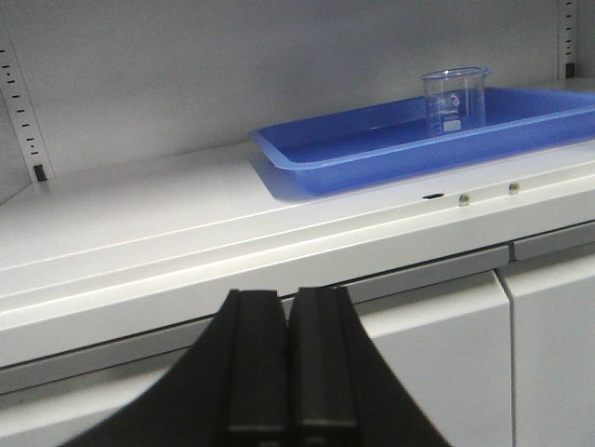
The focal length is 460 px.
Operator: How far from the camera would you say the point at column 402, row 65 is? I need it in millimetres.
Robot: 733
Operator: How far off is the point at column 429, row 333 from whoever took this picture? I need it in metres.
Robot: 0.328
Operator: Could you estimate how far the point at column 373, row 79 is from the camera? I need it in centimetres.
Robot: 72.9
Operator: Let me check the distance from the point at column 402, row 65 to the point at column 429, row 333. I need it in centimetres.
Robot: 51.8
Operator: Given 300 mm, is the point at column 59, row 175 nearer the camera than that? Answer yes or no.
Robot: no
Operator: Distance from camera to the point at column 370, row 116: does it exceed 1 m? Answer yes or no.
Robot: no
